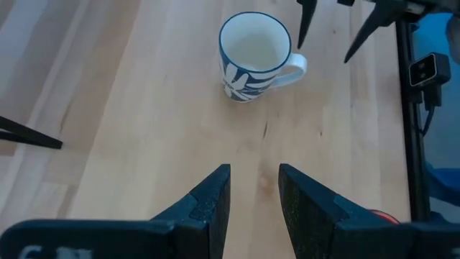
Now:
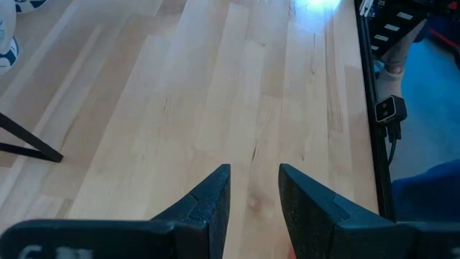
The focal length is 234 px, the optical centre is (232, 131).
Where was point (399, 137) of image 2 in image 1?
[439, 104]
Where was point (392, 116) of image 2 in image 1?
[431, 79]
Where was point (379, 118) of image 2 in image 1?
[413, 81]
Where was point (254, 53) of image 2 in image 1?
[264, 12]
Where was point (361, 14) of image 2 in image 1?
out of view
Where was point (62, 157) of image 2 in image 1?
[61, 143]
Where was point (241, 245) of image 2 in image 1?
[253, 229]
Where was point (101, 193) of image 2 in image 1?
[104, 179]
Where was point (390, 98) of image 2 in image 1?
[430, 57]
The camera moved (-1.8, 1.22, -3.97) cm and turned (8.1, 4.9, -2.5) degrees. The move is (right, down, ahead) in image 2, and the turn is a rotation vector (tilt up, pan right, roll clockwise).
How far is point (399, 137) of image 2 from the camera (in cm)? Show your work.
Same point in image 1: (439, 104)
Lens distortion: small
With the camera's turn undone = (439, 104) rotated by (-8.1, -4.9, 2.5) degrees = (405, 146)
Disparity in y = 146 − 137 = 9 px, too small to triangulate
Estimated depth ≈ 43.2 cm
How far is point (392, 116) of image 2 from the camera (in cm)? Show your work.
Same point in image 1: (431, 79)
Lens distortion: small
With the camera's turn undone = (431, 79) rotated by (-8.1, -4.9, 2.5) degrees = (397, 123)
Disparity in y = 123 − 116 = 7 px, too small to triangulate
Estimated depth ≈ 43.1 cm
